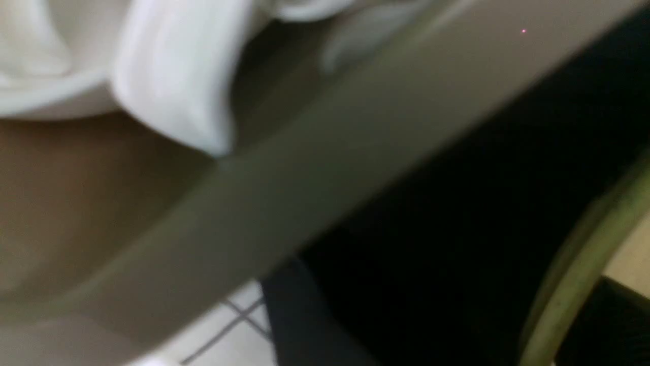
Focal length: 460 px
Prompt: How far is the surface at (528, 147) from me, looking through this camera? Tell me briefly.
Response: Looks like 14.5 cm.

